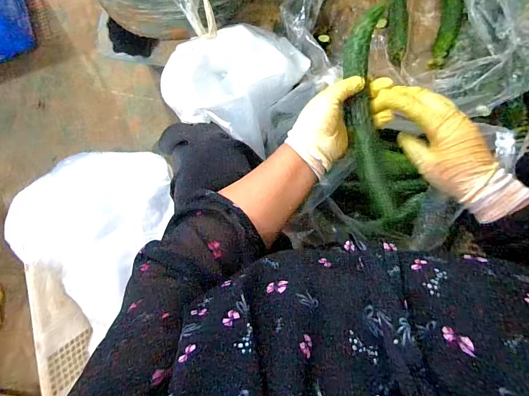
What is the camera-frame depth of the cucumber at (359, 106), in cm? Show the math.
Opposite edges: (367, 11), (378, 215)
True size across the view ≈ 26.1 cm
Apparent size = √((378 − 367)² + (215 − 11)²) = 204 px
Focal length ≈ 320 px
Distance from the camera = focal length × true size ÷ apparent size = 320 × 26.1 ÷ 204 = 40.9 cm
